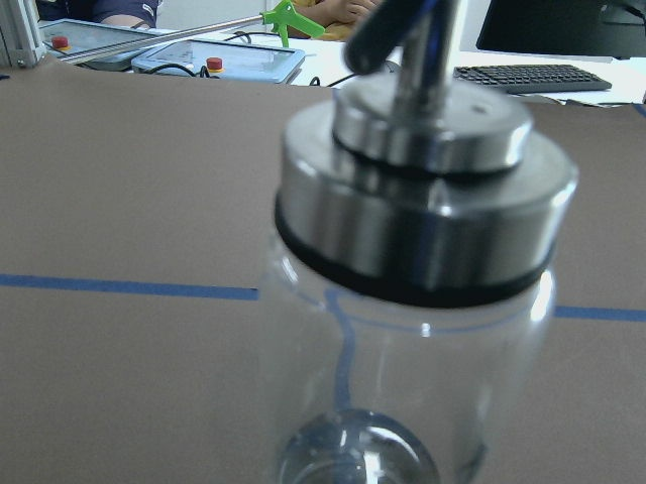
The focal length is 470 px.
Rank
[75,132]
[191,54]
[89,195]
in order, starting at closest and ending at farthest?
[89,195]
[75,132]
[191,54]

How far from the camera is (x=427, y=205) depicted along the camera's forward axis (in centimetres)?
11.1

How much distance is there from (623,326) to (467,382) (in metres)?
0.15

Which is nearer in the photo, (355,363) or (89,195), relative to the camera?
(355,363)

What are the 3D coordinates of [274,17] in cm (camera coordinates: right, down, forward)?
(-10.7, -47.3, 99.0)

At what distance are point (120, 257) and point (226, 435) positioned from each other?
15.1 centimetres

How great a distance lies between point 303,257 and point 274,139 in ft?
1.15

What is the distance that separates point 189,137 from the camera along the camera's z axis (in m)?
0.46

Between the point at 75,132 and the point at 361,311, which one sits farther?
the point at 75,132

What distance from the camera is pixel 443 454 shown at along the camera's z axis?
19.7 centimetres

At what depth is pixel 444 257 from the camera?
0.12m

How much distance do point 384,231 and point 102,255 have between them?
0.813 ft

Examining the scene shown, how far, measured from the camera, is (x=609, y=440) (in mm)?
222

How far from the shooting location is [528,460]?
0.21 m

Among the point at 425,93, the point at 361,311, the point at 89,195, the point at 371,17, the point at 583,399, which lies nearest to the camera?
the point at 371,17

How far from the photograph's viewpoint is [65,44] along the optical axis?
2.936 ft

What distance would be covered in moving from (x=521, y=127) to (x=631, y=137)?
0.49 metres

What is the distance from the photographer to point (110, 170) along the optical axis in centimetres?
39.5

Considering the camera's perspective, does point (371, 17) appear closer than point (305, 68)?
Yes

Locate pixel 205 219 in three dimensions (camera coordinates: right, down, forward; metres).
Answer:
(-0.088, -0.016, 0.347)

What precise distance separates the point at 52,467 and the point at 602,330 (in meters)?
0.30

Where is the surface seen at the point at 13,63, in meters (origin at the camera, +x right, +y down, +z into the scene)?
(-0.375, -0.215, 0.561)

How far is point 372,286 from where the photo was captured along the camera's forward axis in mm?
127
